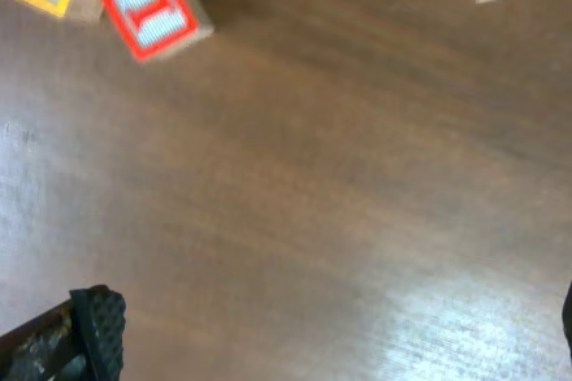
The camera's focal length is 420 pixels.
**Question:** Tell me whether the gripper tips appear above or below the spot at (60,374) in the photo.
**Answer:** above

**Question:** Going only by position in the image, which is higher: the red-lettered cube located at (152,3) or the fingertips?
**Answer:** the red-lettered cube located at (152,3)

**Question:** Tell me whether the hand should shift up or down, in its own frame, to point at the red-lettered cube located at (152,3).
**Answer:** up

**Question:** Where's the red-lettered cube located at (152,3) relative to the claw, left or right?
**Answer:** left

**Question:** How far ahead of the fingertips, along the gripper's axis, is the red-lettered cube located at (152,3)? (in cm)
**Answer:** 10.7

